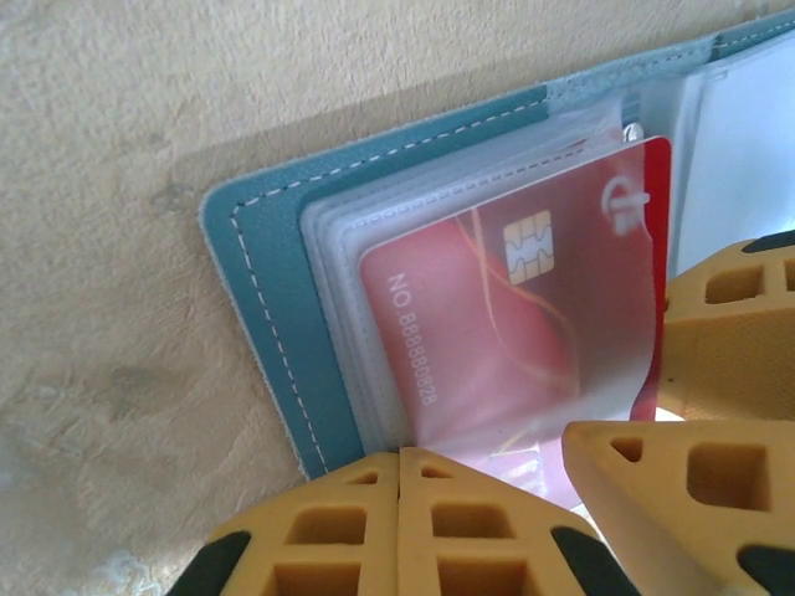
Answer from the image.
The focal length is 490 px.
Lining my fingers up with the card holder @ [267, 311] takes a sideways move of 1.9 cm left.
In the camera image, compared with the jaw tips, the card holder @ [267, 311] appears higher.
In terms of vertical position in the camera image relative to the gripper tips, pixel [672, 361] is further up.
